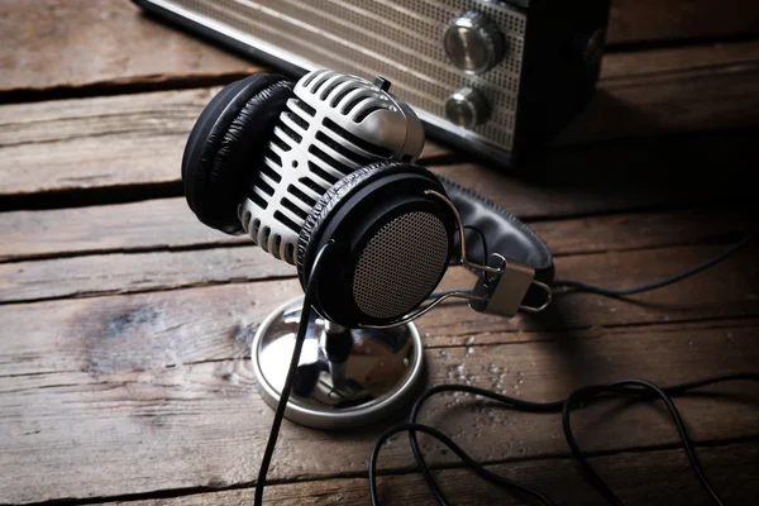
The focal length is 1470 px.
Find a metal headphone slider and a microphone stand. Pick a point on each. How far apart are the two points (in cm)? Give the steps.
Metal headphone slider: pixel (502, 287), depth ≈ 67.8 cm
Microphone stand: pixel (337, 368), depth ≈ 71.1 cm
Gap across the image ≈ 8.7 cm
Depth gap = 71.1 − 67.8 = 3.3 cm
Distance = √(gap across the image² + depth gap²) = √(8.7² + 3.3²) = 9.3 cm
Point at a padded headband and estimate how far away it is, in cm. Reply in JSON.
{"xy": [500, 235], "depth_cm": 76.6}
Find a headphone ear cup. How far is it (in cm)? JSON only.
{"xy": [377, 243], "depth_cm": 60.9}
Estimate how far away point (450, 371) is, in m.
0.735
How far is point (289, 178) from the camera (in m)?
0.631
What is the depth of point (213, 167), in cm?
64.2
